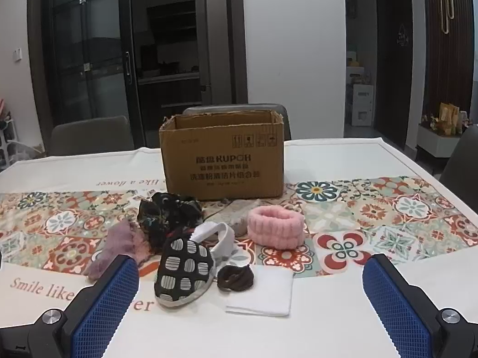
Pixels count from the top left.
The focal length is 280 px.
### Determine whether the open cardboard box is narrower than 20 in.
yes

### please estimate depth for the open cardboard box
approx. 20.5 in

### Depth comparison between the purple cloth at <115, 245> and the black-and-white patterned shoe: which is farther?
the purple cloth

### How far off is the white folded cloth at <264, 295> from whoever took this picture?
approx. 13.1 in

